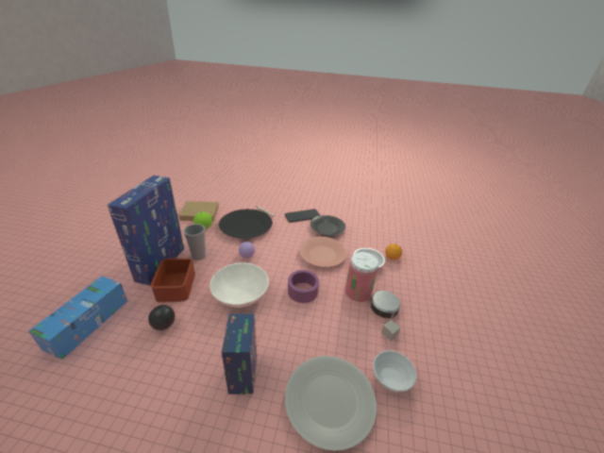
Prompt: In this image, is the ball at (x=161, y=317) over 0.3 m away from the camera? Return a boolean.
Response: True

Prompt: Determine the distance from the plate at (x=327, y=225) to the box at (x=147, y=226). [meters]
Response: Roughly 0.675 m

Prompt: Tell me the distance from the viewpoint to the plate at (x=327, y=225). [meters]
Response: Roughly 1.281 m

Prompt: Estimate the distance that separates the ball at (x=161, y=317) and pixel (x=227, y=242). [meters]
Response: Roughly 0.413 m

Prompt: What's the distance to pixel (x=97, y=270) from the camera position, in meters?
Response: Roughly 1.003 m

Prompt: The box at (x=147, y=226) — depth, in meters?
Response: Roughly 0.896 m

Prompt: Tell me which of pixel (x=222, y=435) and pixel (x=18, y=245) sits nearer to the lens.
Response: Pixel (x=222, y=435)

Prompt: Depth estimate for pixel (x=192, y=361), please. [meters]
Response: Roughly 0.761 m

